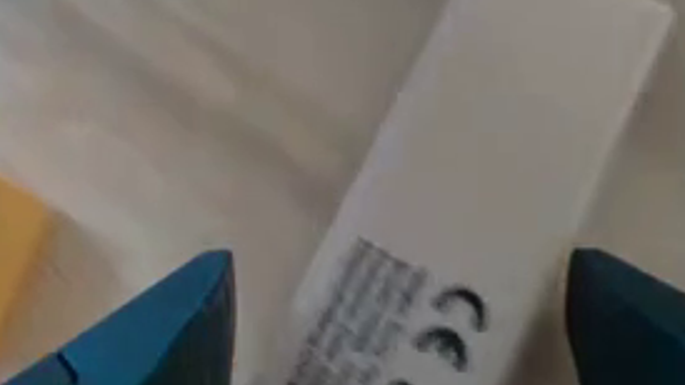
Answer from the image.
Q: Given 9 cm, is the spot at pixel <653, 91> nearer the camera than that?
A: no
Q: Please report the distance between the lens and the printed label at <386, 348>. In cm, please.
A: 11.3 cm
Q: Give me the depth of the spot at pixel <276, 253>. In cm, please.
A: 13.2 cm
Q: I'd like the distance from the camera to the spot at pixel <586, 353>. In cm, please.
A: 10.0 cm
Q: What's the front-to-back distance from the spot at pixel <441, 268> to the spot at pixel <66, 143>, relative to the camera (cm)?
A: 3.0 cm
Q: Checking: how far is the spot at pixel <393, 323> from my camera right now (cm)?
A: 11.4 cm
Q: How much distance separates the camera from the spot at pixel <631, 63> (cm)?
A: 11.9 cm
